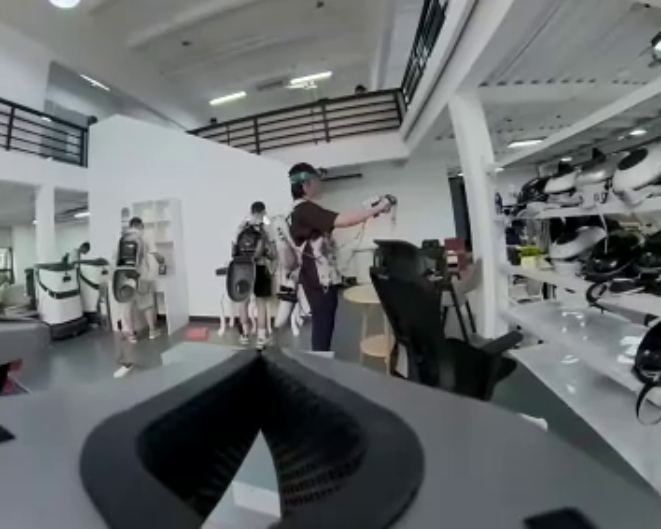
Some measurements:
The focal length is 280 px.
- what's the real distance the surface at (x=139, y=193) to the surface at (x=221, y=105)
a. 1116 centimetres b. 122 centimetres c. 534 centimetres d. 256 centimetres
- c. 534 centimetres
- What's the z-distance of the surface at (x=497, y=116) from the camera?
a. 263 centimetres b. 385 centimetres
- b. 385 centimetres
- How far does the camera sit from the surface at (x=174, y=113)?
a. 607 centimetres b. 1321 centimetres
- a. 607 centimetres
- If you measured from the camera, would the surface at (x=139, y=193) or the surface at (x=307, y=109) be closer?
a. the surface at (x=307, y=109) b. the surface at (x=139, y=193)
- b. the surface at (x=139, y=193)
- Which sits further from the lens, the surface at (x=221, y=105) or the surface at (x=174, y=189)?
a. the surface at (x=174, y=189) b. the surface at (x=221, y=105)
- b. the surface at (x=221, y=105)
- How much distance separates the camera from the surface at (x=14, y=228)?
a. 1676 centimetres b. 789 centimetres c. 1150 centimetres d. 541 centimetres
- d. 541 centimetres
